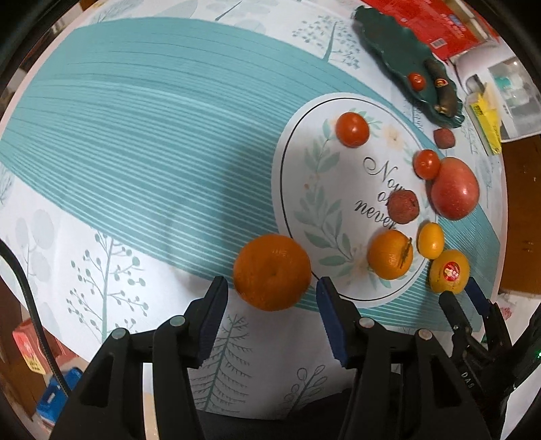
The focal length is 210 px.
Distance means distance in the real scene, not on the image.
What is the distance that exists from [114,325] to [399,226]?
0.262 m

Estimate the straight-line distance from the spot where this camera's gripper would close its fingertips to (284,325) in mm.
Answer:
42

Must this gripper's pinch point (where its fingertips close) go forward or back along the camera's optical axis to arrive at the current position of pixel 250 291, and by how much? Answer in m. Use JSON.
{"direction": "back", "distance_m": 0.020}

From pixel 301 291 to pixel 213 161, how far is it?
10.1 centimetres

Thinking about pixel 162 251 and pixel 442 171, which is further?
pixel 442 171

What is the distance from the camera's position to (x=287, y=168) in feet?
0.477

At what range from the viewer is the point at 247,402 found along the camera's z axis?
138 mm

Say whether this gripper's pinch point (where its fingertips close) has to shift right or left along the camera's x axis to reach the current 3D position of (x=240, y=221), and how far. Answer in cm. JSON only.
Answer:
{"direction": "left", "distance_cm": 1.9}

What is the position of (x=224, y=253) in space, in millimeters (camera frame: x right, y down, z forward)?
(-30, 16, 136)

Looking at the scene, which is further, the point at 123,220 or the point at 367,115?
the point at 367,115

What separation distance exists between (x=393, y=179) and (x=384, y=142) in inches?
1.46

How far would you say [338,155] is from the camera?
0.155m

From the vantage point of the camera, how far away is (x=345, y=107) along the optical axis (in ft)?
0.518

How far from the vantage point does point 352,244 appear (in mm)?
158

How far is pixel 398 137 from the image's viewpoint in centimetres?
17.3

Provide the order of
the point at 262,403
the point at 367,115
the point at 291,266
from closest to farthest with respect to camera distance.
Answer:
the point at 291,266
the point at 262,403
the point at 367,115

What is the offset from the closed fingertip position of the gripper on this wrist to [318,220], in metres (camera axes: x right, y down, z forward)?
(0.036, -0.042, 0.020)

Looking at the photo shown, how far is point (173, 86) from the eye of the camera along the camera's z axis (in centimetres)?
12.5

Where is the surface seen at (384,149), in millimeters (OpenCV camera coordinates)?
(111, -76, 167)

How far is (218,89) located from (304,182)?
0.101m

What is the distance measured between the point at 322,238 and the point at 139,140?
156 millimetres

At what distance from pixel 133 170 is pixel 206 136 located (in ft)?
0.191

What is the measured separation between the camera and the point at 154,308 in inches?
4.90

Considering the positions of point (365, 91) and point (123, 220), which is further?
point (365, 91)

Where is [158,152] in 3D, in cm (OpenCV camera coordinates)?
(-7.8, -5.4, 12.5)

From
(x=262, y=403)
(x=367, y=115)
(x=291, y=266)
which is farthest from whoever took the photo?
(x=367, y=115)

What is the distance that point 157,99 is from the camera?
12.3 cm
